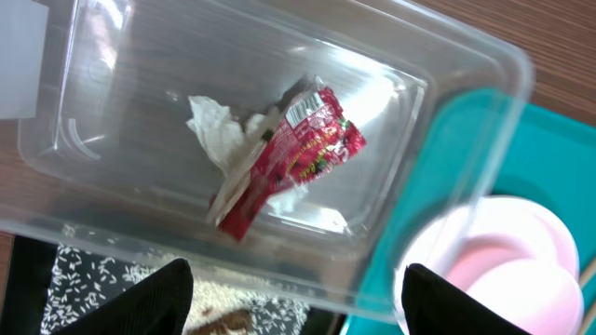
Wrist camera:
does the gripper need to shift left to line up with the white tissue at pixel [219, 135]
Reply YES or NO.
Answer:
YES
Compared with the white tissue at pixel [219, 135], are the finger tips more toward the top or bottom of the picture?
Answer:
bottom
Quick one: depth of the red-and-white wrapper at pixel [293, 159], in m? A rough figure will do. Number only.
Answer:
0.22
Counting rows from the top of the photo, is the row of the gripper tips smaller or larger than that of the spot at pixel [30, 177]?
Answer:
larger
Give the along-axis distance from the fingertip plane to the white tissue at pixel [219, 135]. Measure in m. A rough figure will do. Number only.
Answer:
0.17
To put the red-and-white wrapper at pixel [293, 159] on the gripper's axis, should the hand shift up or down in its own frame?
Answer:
down
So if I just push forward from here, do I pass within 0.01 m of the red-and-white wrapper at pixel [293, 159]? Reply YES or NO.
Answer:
NO
